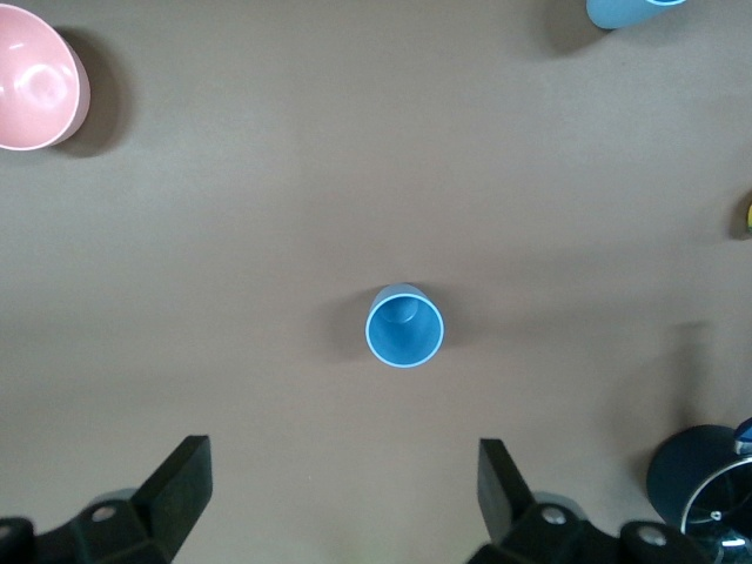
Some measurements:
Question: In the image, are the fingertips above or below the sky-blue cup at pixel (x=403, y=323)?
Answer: below

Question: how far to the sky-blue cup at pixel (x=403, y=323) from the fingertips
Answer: 39.4 cm

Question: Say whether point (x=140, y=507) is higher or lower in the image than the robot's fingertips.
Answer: lower

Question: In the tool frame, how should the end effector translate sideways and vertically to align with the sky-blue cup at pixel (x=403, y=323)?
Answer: right by 4.4 cm, down by 3.4 cm

